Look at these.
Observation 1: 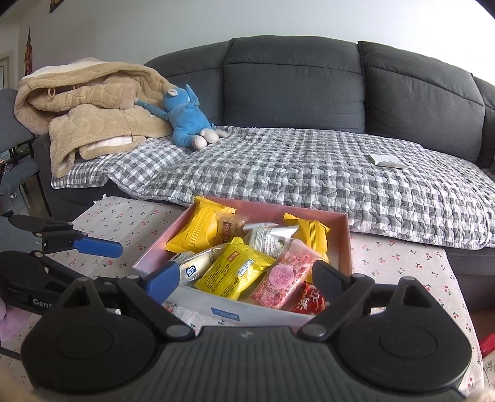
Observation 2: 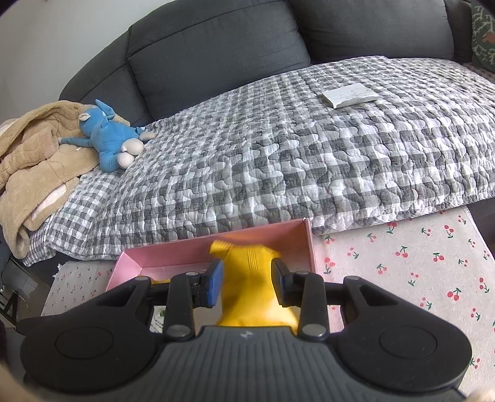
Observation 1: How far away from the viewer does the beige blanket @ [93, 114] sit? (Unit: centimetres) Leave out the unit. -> 65.9
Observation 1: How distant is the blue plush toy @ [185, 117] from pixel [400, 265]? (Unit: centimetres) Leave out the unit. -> 74.6
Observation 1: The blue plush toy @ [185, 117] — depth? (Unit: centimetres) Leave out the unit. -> 73.4
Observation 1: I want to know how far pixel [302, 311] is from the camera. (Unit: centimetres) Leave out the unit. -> 21.9
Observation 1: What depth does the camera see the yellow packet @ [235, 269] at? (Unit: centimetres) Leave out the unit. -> 25.5
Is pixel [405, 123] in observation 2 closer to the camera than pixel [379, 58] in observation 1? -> yep
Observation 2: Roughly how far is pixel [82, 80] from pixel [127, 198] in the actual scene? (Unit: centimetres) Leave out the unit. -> 82.1
